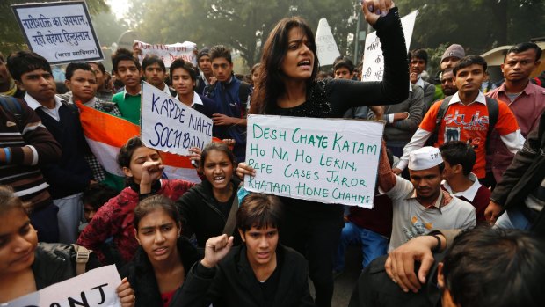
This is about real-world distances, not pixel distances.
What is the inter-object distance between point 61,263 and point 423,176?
2.44 meters

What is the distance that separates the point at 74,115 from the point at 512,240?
3.40 m

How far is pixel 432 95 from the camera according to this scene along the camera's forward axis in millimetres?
4590

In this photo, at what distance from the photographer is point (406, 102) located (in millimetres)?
4129

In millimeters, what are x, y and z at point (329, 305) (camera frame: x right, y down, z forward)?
(420, 1127, 2320)

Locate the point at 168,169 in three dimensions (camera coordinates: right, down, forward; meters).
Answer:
(-1.13, 0.17, 3.40)

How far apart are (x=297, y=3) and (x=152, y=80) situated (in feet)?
74.9

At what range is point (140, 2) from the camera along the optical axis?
3588 centimetres

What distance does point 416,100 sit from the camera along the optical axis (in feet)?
13.5

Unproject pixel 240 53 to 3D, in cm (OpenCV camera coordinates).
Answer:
(-290, -905, 2827)

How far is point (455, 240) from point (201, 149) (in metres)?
2.42

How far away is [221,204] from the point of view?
2488mm

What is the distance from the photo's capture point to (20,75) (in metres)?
2.81

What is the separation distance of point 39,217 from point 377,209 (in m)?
2.88

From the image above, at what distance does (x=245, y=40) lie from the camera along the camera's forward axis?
26.6 metres

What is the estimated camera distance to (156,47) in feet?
22.0

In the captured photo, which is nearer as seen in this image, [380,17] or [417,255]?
[417,255]

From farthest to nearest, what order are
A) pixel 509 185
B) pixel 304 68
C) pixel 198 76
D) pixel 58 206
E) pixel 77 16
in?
pixel 198 76, pixel 77 16, pixel 58 206, pixel 509 185, pixel 304 68

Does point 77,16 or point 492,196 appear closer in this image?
point 492,196

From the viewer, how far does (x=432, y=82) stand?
6.52 metres

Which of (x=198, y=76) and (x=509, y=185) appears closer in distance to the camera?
(x=509, y=185)

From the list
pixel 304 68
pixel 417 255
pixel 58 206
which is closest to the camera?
pixel 417 255

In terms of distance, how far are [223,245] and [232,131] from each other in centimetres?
233
